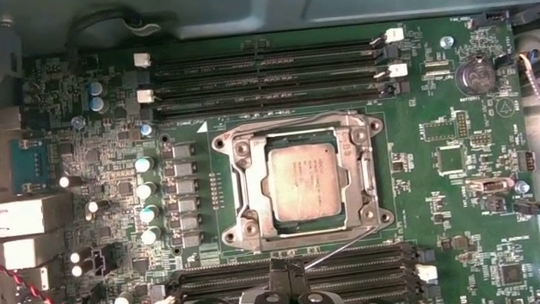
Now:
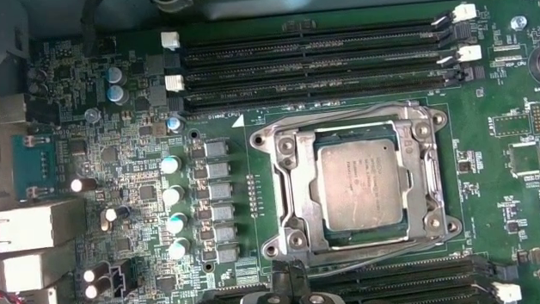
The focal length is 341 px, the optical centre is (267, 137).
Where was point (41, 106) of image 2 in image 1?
[34, 115]
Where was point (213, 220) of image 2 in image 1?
[180, 212]
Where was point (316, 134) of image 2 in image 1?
[268, 139]
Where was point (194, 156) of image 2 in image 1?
[165, 157]
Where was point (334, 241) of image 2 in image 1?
[283, 230]
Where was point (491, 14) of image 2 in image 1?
[423, 34]
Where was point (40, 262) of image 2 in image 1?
[34, 245]
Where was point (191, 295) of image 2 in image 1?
[162, 275]
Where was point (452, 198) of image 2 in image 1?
[386, 193]
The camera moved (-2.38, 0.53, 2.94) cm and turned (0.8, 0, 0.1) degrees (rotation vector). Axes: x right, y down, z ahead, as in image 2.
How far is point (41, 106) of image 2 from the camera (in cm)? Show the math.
Same point in image 1: (34, 115)
Lens distortion: small
Corrected for the turn = (34, 115) rotated by (-0.8, 0, -0.1) degrees = (34, 120)
Parallax in y = 120 − 106 = 14 px
Pixels from centre = 120 − 137 = -17 px
Depth = (focal length × move down − pixels from centre × move ahead) / parallax = (341 × 0.53 − (-17) × 2.94) / 14 = (180.73 − (-49.98)) / 14 = 230.71 / 14 = 16.5 cm
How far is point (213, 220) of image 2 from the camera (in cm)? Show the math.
Same point in image 1: (180, 212)
Lens distortion: small
Corrected for the turn = (180, 212) rotated by (-0.8, 0, -0.1) degrees = (180, 217)
Parallax in x = 180 − 213 = -33 px
Pixels from centre = 180 − 267 = -87 px
Depth = (focal length × move right − pixels from centre × move ahead) / parallax = (341 × (-2.38) − (-87) × 2.94) / (-33) = (-811.58 − (-255.78)) / (-33) = -555.8 / (-33) = 16.8 cm
